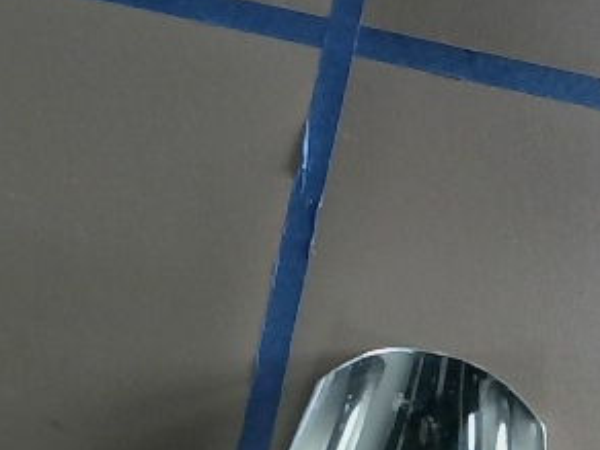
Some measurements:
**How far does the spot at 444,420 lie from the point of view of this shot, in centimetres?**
About 28.4 cm

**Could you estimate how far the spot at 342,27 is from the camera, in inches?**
About 12.2 in

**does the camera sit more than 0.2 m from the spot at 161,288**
Yes

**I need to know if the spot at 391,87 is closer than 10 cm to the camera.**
No

